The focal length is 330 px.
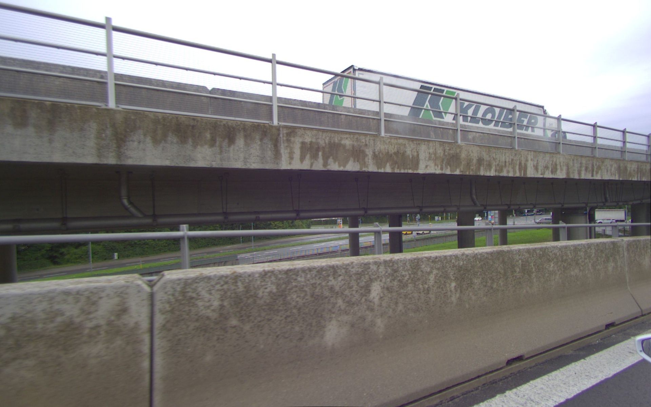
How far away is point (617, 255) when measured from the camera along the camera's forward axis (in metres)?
4.78

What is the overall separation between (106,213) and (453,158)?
7.67m

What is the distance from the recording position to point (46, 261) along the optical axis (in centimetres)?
6397

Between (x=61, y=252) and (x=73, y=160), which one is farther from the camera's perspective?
(x=61, y=252)

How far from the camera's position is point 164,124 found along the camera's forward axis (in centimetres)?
454

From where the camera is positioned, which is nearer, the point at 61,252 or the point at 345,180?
the point at 345,180

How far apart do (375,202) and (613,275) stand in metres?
6.84

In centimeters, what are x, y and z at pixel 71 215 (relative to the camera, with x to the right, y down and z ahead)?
(-447, 17, 581)

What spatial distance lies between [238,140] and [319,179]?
4.60m

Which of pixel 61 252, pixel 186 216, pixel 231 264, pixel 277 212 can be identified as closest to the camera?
pixel 186 216

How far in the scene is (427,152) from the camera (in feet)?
23.4

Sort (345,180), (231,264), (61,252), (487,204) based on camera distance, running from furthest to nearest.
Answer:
(61,252) > (231,264) > (487,204) > (345,180)

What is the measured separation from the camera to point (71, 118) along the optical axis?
13.2 feet

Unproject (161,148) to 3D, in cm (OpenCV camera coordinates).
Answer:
(-227, -75, 453)

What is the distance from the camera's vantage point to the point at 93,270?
53.0 meters

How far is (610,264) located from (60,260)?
84.4 meters

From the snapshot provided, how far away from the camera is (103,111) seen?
4.23 m

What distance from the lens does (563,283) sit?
3.96 m

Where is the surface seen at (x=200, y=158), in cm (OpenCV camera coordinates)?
(-183, -66, 480)

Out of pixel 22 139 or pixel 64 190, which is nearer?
pixel 22 139

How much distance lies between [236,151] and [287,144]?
847 mm

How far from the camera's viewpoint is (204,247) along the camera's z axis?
77054 millimetres

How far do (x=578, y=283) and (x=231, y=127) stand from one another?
16.7 feet
